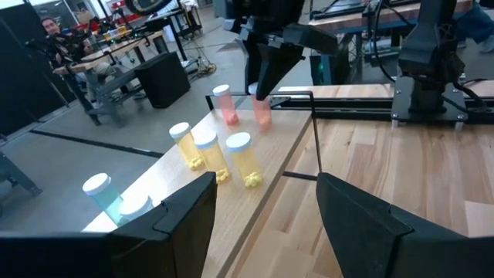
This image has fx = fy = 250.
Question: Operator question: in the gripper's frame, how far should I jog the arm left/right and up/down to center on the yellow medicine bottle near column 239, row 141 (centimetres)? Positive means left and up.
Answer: (2.0, -3.2)

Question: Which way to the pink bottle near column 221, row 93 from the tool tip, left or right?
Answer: left

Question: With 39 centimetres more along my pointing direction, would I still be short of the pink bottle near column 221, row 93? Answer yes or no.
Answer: no

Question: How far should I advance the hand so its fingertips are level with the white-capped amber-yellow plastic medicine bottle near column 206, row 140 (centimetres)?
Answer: 16.1

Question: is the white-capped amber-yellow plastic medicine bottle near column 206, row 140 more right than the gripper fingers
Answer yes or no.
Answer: no

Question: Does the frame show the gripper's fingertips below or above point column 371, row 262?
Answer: above

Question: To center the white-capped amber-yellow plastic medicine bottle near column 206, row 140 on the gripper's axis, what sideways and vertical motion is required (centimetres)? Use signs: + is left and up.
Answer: (5.7, -3.7)

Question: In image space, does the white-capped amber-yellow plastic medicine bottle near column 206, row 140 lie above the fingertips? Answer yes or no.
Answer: yes

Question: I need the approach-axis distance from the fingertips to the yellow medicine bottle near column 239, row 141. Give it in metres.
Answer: 0.142

